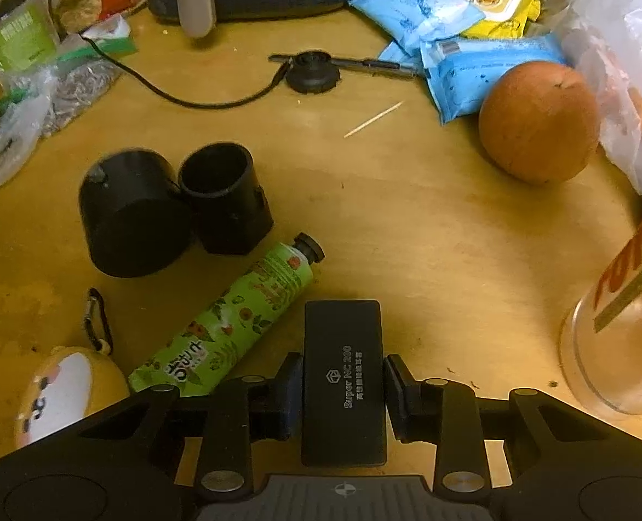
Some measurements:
From the camera's point of view, which is nearer: the green floral tube at column 234, row 323 or the yellow plush keychain at column 67, row 391?
Options: the green floral tube | the yellow plush keychain
the yellow plush keychain
How far from the camera would you say point column 407, row 12 is?
Options: 183 mm | 311 mm
311 mm
Which one is more in the foreground, point column 19, row 219 or point column 41, row 310?
Options: point column 41, row 310 | point column 19, row 219
point column 41, row 310
Find the depth of point column 390, row 134.
Options: 459 mm | 87 mm | 152 mm | 264 mm
264 mm
